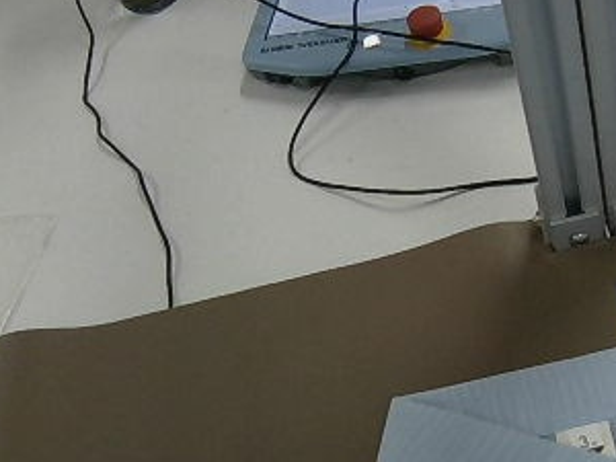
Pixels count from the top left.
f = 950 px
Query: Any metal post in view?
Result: yes
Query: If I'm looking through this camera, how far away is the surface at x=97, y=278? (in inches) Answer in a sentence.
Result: Looking through the camera, the surface at x=97, y=278 is about 30.6 in away.
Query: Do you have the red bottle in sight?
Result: no
